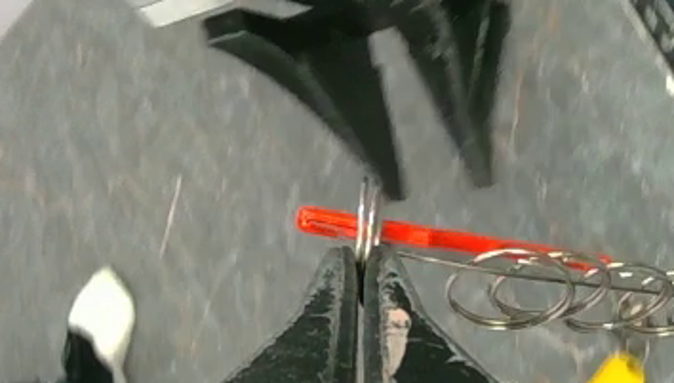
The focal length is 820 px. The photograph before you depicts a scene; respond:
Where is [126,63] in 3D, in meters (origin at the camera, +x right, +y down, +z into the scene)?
(-0.195, -0.119, 0.772)

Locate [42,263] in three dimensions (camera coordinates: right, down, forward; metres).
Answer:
(-0.280, 0.068, 0.801)

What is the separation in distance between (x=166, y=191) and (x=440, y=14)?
0.43 meters

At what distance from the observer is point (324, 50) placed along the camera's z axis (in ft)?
1.09

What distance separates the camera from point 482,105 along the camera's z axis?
0.35 m

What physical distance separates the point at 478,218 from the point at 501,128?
54 mm

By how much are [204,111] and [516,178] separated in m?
0.30

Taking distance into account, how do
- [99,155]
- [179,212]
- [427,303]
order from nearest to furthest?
[427,303]
[179,212]
[99,155]

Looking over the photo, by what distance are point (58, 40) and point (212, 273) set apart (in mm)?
380

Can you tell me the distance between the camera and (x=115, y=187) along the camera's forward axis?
743mm

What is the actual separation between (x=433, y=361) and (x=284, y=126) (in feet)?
1.71

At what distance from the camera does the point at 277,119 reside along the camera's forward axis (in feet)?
2.02

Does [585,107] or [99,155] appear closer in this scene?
[585,107]

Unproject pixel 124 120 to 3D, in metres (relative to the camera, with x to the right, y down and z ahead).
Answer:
(-0.192, -0.065, 0.756)

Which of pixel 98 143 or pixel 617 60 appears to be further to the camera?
pixel 98 143

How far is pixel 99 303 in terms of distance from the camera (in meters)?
0.69

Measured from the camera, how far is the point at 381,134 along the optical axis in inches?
14.18

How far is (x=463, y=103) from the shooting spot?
1.086 feet

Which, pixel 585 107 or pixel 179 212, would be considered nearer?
pixel 585 107

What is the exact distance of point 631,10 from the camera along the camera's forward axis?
1.451ft

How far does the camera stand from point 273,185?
1.982 feet

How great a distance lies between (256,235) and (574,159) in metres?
0.25

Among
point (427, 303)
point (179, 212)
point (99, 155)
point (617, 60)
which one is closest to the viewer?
point (617, 60)
